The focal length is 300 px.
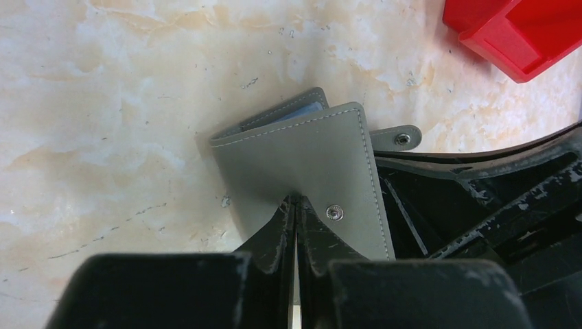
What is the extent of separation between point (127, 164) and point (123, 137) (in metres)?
0.012

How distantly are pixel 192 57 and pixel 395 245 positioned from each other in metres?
0.146

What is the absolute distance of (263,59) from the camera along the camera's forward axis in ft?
0.540

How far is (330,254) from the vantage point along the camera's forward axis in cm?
8.0

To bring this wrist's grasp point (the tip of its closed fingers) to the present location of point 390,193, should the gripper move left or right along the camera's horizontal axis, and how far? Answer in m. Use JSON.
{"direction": "right", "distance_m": 0.053}

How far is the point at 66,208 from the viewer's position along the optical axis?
0.122m

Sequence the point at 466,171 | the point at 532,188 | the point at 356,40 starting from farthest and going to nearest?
the point at 356,40 → the point at 466,171 → the point at 532,188

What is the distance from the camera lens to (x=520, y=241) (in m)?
0.112

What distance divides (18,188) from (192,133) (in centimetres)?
7.0

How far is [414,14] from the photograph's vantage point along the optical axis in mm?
231

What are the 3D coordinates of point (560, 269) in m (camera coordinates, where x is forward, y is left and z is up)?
(0.100, -0.090, -0.036)

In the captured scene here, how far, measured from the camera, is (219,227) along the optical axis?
16.1 cm

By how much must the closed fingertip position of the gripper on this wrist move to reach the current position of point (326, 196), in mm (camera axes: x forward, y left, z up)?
(8, -16, 3)

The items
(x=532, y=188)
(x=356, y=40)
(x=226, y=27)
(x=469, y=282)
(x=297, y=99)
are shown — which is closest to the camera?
(x=469, y=282)

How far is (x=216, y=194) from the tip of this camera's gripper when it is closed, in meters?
0.043

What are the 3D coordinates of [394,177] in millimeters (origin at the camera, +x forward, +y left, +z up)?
(164, -55, -7)

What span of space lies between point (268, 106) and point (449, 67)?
18.9 centimetres

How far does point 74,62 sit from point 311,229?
4.54 inches

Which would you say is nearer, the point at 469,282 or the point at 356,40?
the point at 469,282

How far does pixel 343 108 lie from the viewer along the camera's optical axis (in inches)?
5.80

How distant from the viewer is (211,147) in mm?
153

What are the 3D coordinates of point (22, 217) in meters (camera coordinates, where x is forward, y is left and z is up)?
(0.115, 0.107, -0.021)

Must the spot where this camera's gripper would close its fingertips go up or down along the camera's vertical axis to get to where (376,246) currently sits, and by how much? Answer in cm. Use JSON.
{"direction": "down", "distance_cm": 2.5}

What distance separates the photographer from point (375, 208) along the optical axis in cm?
16.0

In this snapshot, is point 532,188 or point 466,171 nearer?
point 532,188

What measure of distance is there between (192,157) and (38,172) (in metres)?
0.060
